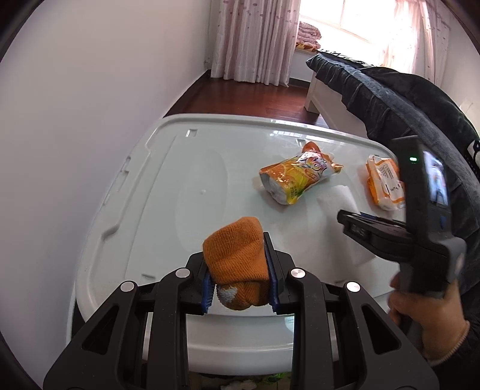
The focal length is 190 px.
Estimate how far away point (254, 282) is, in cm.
8.3
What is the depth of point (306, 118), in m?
1.24
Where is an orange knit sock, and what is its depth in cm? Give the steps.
Location: (234, 253)
Endpoints: (208, 268), (266, 260)
Size in pixels = sqrt((266 - 208)^2 + (268 - 260)^2) = 59 px
Real size ≈ 2.9 cm
Depth = focal length * real size / size in pixels = 190 * 2.9 / 59 = 9.3 cm
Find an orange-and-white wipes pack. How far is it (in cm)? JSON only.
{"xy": [385, 186], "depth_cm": 25.9}
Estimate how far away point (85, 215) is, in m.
0.43
